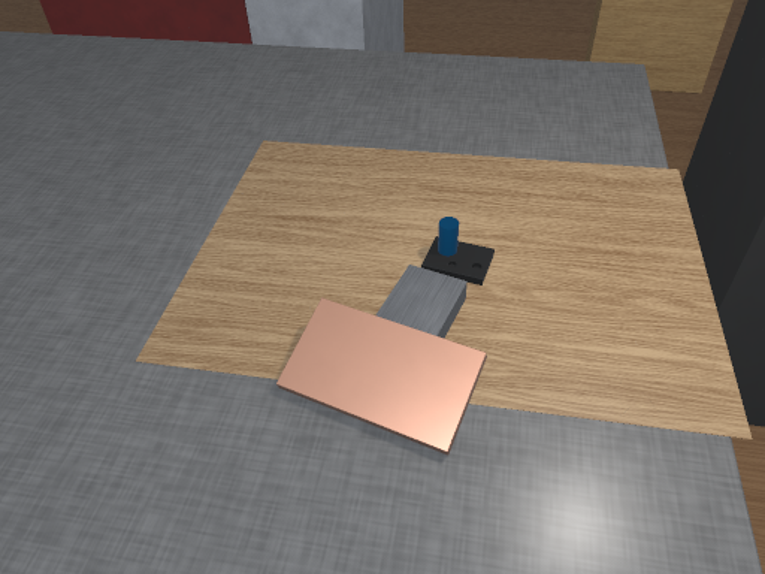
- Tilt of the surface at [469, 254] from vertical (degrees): 90
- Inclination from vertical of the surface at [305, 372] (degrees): 72
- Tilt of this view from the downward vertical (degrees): 46
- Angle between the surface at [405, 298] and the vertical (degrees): 90
